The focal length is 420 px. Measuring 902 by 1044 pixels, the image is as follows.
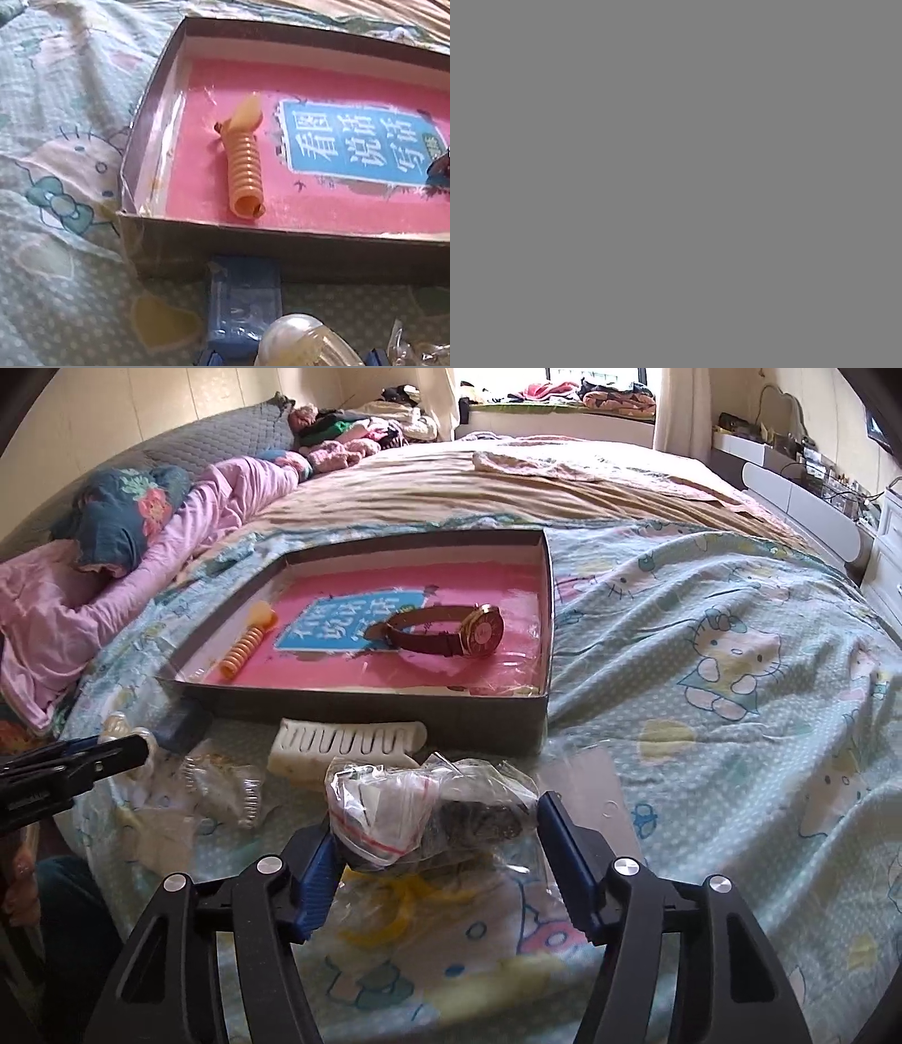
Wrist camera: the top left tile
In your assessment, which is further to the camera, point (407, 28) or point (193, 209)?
point (407, 28)

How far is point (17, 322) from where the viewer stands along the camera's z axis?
161 mm

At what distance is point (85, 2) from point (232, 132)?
320 mm

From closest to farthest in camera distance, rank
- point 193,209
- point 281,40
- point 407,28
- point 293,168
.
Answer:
point 193,209
point 293,168
point 281,40
point 407,28

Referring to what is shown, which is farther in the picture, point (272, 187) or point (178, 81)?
point (178, 81)

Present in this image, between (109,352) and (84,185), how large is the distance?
10.1cm

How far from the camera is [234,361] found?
0.468 ft

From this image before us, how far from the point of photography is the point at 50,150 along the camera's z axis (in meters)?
0.24

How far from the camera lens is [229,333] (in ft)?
0.47

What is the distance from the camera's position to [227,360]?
0.465 feet

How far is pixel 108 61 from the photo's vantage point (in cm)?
32.1

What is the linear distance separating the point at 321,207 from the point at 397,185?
5.8cm

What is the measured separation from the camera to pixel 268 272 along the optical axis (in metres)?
0.16

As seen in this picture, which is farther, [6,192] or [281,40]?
[281,40]

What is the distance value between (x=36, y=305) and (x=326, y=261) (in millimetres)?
130

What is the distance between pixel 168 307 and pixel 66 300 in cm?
4.6

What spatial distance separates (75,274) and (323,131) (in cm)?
17.8

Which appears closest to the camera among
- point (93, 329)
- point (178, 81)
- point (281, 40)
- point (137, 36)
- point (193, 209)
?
point (93, 329)

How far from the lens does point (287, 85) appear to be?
12.53 inches

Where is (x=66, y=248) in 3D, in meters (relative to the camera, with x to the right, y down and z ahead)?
(-0.078, 0.029, 0.192)

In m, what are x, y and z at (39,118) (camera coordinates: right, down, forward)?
(-0.131, -0.050, 0.275)

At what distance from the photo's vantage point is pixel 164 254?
171 millimetres

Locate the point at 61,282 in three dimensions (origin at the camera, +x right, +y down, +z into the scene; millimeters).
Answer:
(-76, 42, 177)
